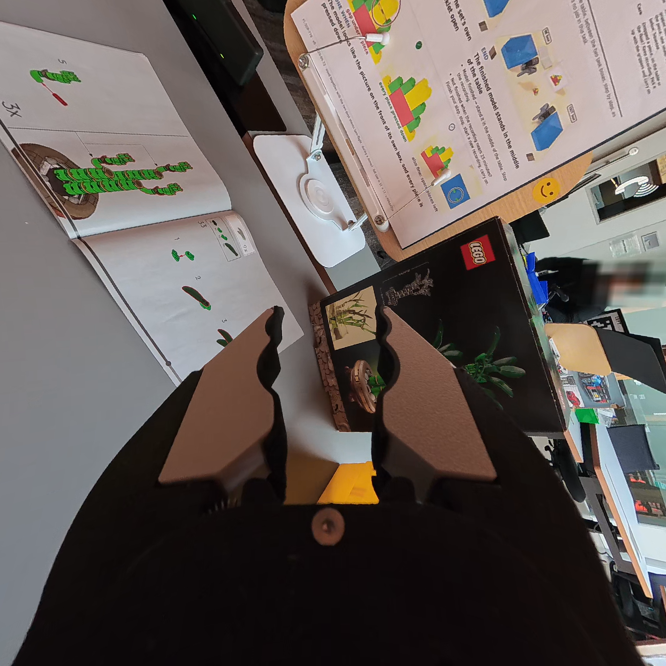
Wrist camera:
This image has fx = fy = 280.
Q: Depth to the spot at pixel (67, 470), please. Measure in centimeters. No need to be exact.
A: 21 centimeters
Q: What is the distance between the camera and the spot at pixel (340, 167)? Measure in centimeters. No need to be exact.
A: 186 centimeters
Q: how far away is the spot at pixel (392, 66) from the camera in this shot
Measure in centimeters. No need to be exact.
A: 31 centimeters
